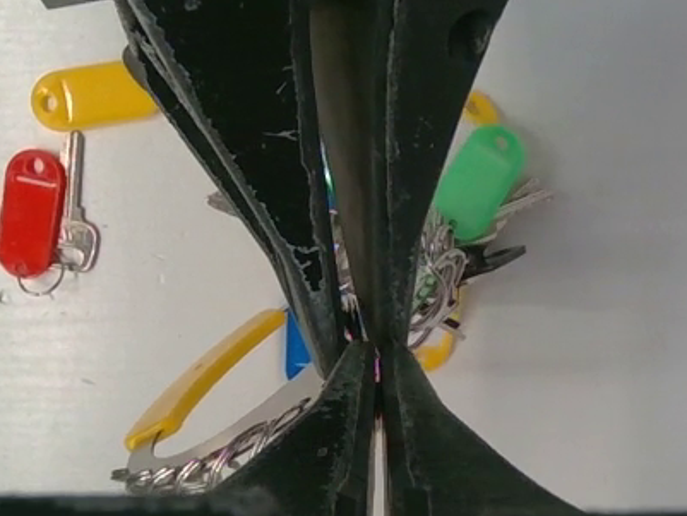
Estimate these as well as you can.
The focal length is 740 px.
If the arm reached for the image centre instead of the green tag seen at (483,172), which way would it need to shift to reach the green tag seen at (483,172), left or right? Right
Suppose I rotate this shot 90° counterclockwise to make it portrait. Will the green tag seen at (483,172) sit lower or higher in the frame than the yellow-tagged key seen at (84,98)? Higher
